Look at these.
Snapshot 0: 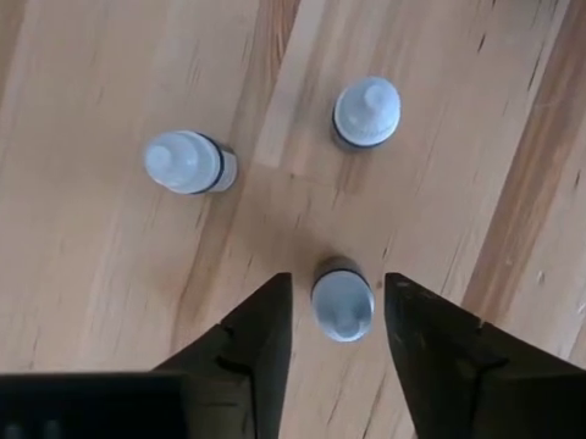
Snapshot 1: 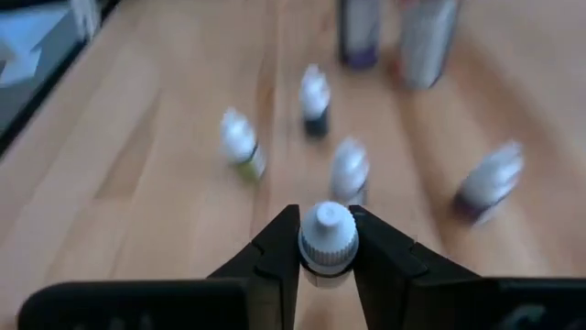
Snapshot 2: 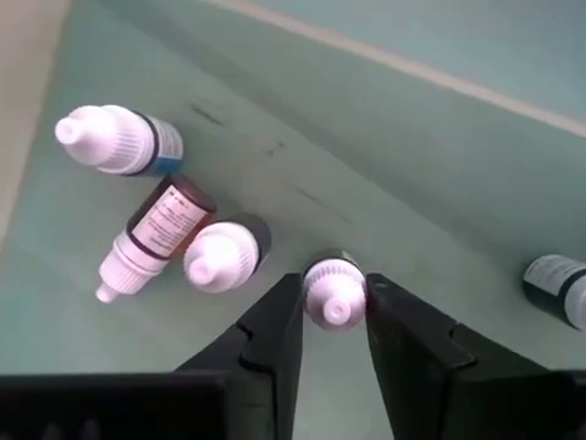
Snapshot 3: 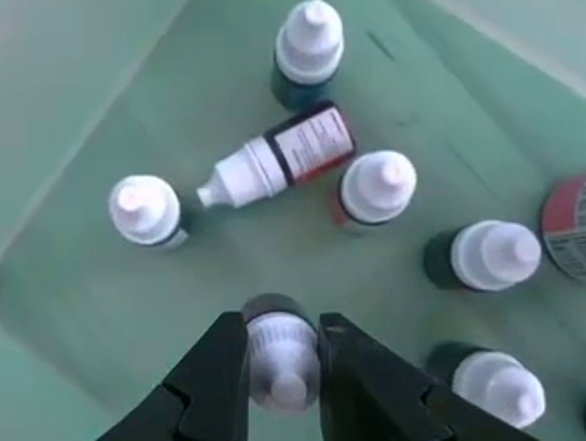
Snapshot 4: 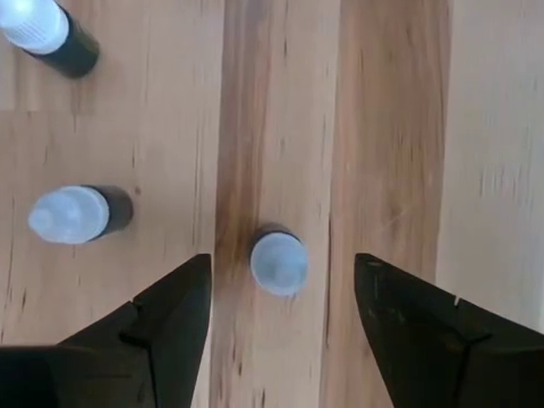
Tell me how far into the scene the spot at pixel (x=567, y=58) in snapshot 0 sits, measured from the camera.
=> 132 mm
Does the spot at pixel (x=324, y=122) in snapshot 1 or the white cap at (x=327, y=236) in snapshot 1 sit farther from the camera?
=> the spot at pixel (x=324, y=122) in snapshot 1
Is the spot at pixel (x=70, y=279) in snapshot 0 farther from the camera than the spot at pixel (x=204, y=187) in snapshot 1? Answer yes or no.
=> no
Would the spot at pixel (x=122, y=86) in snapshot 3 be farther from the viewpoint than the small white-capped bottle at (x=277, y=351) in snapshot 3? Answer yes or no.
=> yes
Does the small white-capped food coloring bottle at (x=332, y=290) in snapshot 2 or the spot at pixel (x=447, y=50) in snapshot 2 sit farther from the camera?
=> the spot at pixel (x=447, y=50) in snapshot 2
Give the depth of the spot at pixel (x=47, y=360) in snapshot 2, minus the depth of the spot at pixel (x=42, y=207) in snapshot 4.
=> 55 mm
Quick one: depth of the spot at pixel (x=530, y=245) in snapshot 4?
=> 153 mm
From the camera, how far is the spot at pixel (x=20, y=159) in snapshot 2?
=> 143 mm
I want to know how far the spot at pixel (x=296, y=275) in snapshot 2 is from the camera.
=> 105 mm
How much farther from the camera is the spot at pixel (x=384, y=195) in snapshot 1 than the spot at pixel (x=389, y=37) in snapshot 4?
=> 26 mm
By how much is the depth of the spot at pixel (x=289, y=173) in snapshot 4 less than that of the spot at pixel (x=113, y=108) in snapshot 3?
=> 41 mm
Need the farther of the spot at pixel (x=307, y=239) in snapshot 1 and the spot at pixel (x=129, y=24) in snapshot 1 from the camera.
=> the spot at pixel (x=129, y=24) in snapshot 1
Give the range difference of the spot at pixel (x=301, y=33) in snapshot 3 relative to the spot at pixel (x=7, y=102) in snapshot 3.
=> -33 mm
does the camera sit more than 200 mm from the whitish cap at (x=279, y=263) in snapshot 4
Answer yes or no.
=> no
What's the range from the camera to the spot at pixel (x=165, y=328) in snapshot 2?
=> 145 mm
